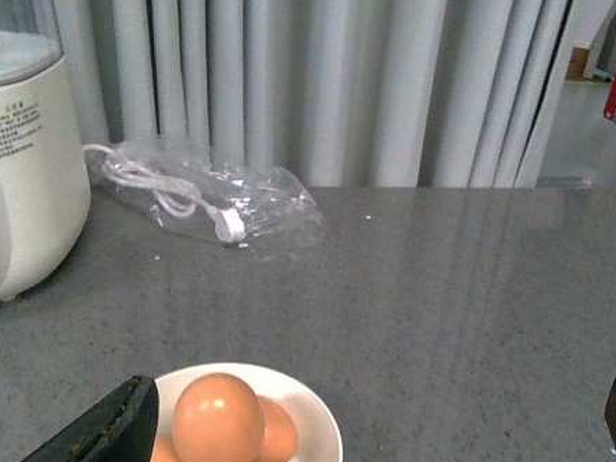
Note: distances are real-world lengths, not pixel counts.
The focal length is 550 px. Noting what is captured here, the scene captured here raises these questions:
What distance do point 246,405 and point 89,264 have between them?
0.30m

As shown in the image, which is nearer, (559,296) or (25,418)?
(25,418)

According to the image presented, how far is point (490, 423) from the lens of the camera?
0.35m

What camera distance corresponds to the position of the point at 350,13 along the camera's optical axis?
601 mm

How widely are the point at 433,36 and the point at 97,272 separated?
0.43 metres

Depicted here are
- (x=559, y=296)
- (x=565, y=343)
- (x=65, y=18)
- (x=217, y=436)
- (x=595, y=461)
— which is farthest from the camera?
(x=65, y=18)

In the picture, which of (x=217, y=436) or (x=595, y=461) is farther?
(x=595, y=461)

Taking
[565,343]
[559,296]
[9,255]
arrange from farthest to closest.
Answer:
[559,296]
[565,343]
[9,255]

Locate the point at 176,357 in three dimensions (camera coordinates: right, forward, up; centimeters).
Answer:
(-9.2, 38.6, -8.9)

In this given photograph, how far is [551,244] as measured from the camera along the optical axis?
59.2 centimetres

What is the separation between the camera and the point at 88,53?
580 mm

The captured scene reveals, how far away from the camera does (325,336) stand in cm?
42.1

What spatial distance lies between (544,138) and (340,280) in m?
0.39

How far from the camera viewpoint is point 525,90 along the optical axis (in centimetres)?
66.5

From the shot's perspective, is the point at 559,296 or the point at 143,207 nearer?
the point at 559,296

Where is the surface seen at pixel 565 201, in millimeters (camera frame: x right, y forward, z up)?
(332, 702, 37)

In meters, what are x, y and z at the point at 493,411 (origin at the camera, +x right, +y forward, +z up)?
(0.124, 0.357, -0.121)

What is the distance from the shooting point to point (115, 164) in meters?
0.60

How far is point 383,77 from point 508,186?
0.23m

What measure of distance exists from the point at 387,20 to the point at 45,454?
0.63 m

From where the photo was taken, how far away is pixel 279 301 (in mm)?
458

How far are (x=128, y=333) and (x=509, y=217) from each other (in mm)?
452

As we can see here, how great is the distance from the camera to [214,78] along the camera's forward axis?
2.009 ft
